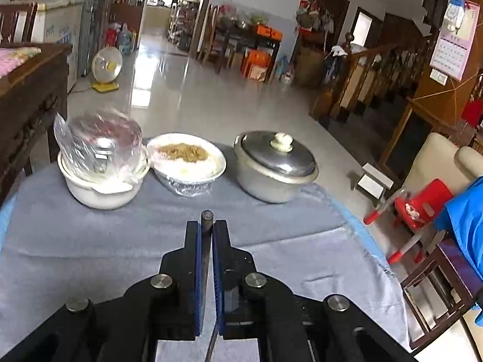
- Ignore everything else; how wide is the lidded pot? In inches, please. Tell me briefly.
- Close to 8.3in.
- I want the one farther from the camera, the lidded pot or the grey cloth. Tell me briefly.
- The lidded pot.
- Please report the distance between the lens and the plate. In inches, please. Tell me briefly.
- 26.5in or so.
